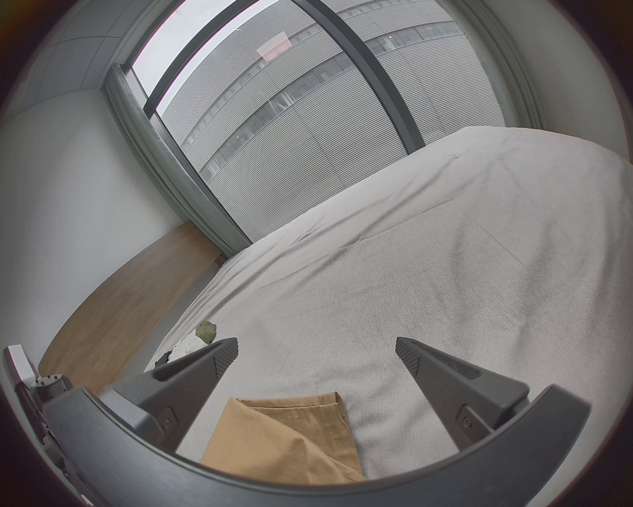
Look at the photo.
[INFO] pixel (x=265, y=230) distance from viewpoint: 51.5in
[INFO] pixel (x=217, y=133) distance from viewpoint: 38.4in
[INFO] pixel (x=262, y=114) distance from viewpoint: 35.2in
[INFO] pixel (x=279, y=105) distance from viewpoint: 33.8in
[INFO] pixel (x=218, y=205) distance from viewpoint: 48.1in
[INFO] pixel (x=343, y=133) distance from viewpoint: 36.0in
